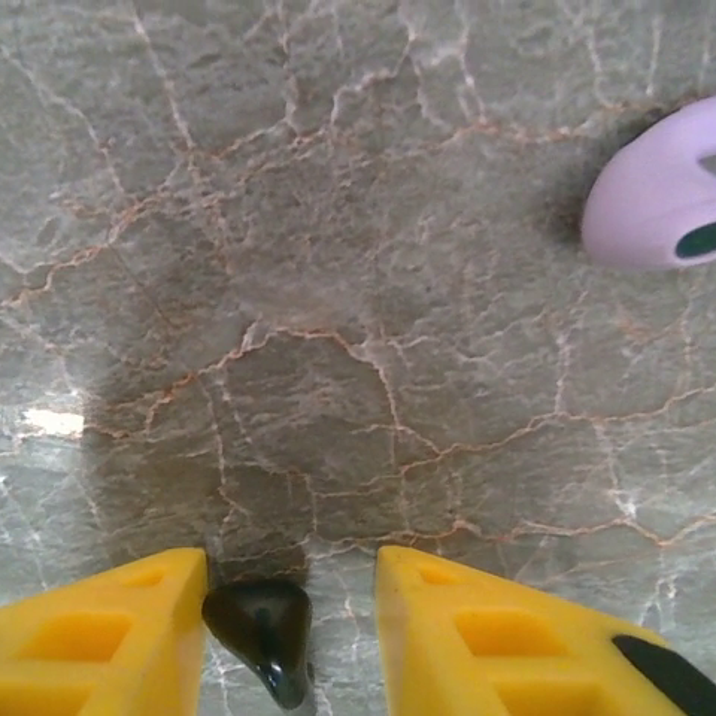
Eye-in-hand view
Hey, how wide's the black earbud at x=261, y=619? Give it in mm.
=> 18 millimeters
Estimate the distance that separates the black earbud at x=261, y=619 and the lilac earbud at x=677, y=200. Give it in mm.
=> 75 millimeters
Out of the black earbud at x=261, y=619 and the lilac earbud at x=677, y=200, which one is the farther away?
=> the black earbud
